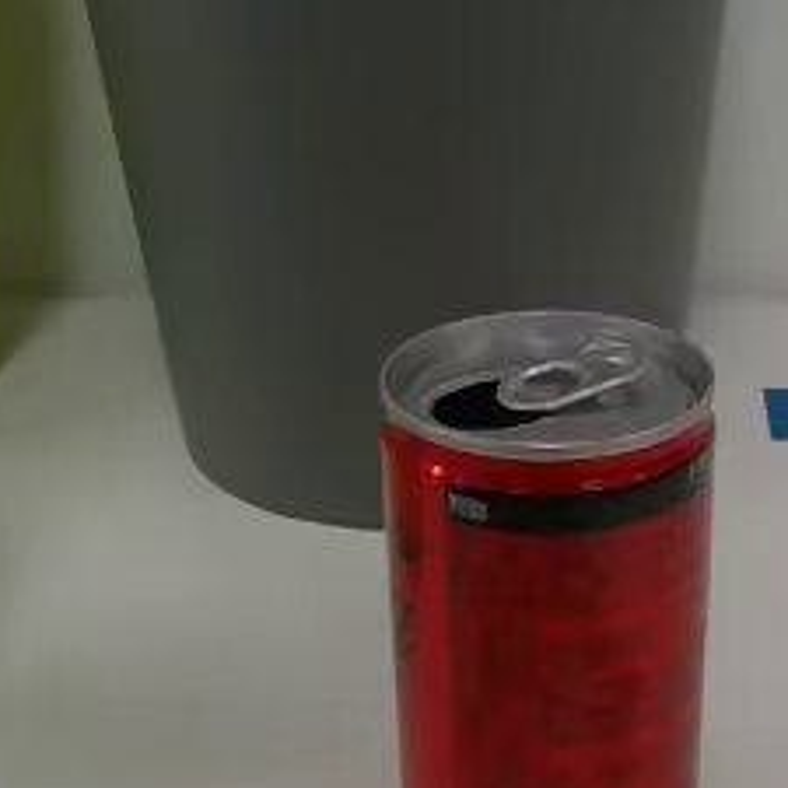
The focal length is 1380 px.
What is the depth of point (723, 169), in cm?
52.4
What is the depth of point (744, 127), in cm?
51.8
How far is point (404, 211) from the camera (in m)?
0.336
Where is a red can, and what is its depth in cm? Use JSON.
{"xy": [551, 527], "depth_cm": 19.6}
